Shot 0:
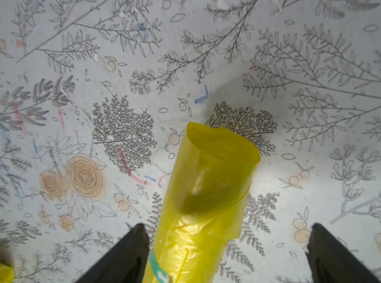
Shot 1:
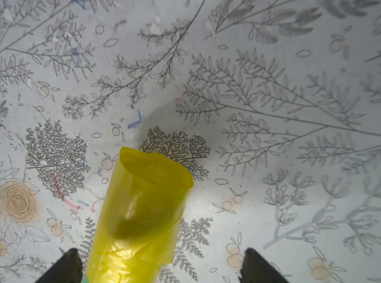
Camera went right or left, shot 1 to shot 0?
left
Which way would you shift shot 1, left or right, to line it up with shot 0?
right
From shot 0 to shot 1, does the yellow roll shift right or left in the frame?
left
